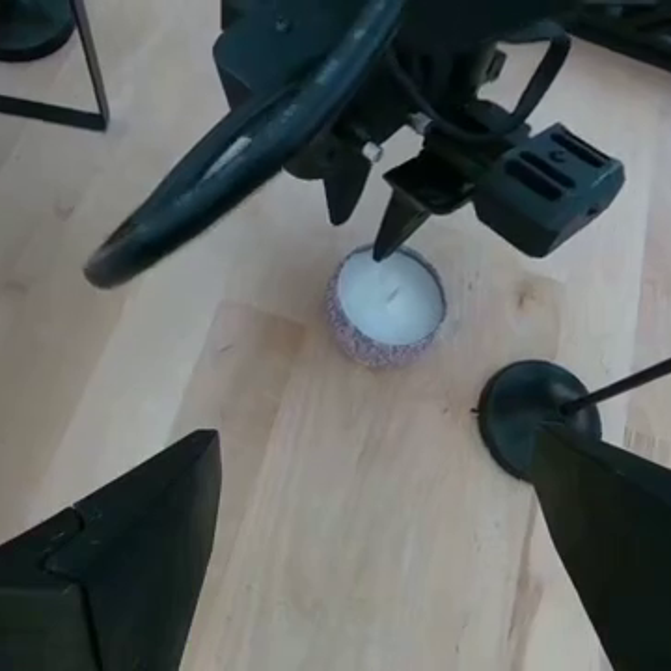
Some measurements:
- the round purple-patterned tin at (x=388, y=304) L-R distance from jaws: 1.0in right
- the speckled white cup at (x=383, y=355) L-R distance from jaws: 0.9in right
- the speckled white cup at (x=383, y=355) distance from lens: 12.1in
- remaining gripper advance to the round purple-patterned tin at (x=388, y=304): 7.7in
